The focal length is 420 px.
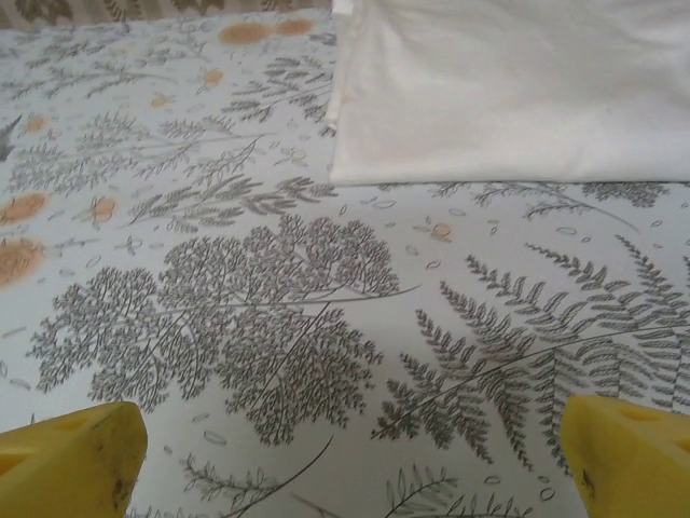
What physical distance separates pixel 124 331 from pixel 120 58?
0.248 metres

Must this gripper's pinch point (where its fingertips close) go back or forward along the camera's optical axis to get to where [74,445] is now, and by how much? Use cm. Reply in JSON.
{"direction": "back", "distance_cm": 2.1}

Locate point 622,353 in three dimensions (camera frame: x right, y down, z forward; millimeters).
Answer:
(105, 36, 160)

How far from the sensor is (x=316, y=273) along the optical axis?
18.9 centimetres

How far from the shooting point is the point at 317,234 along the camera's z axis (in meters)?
0.203

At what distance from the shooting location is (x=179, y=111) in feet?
0.892

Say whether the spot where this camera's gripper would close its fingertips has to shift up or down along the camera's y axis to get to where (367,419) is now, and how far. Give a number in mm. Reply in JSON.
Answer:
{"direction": "down", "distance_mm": 21}

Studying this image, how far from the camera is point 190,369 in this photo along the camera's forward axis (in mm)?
163

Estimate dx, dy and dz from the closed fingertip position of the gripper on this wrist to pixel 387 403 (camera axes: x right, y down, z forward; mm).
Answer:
(13, 17, 59)

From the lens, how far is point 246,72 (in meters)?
0.299

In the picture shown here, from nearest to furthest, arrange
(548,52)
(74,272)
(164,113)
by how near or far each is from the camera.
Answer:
(74,272) → (548,52) → (164,113)

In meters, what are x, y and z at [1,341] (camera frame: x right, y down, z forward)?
(-0.144, 0.034, 0.173)

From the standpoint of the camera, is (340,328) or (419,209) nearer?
(340,328)

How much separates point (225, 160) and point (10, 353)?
0.136 metres

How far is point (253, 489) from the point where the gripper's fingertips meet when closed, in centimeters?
6.7

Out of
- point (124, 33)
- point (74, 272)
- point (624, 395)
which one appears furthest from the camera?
point (124, 33)

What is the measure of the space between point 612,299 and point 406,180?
109 millimetres

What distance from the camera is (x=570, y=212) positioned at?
20.6 cm

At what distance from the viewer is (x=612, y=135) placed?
0.201 metres

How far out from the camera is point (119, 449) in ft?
0.277

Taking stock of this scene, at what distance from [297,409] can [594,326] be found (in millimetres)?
122

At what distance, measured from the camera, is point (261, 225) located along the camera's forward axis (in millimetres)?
208

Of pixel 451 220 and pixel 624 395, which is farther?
pixel 451 220

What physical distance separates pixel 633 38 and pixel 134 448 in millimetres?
342

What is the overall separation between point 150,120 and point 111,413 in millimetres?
233

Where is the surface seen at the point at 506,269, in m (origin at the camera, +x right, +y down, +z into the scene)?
(0.070, 0.005, 0.186)

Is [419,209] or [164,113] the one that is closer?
[419,209]
